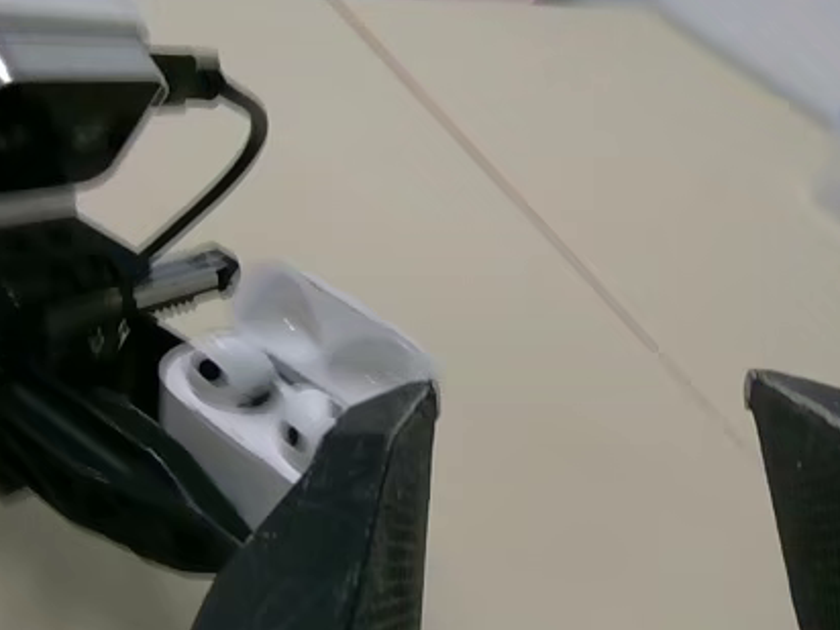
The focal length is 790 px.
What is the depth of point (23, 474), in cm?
16.6
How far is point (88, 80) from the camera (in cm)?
15.9
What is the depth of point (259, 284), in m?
0.166
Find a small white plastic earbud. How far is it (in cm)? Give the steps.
Location: (231, 372)
Opposite edges: (188, 372), (274, 372)
Size in pixels = 274 − 188 = 86 px
Real size ≈ 1.7 cm
Depth = focal length × real size ÷ size in pixels = 790 × 1.7 ÷ 86 = 15.6 cm
